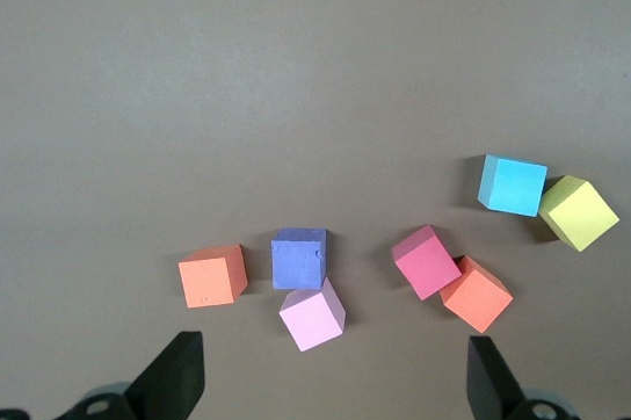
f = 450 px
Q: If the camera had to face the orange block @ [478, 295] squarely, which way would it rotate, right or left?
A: right
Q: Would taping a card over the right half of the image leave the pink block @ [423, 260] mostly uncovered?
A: no
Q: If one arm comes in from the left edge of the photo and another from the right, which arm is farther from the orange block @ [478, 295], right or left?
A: left
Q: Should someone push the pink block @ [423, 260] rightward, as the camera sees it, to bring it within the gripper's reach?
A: no
